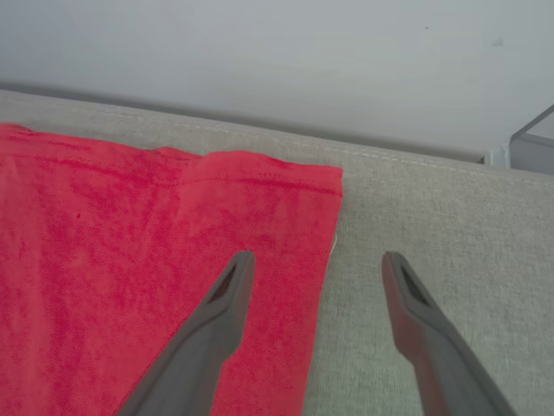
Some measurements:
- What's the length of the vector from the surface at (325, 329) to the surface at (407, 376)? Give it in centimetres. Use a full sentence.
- Measured point to point, the surface at (325, 329) and the surface at (407, 376) are 5.1 centimetres apart.
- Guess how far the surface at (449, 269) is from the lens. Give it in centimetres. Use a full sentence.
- Along the camera's viewing axis, the surface at (449, 269) is 18.9 centimetres out.
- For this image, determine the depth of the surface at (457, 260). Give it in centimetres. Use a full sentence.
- The surface at (457, 260) sits 19.1 centimetres from the camera.
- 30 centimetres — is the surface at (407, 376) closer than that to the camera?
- Yes.
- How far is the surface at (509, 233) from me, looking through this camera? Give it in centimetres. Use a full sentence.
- The surface at (509, 233) sits 19.8 centimetres from the camera.
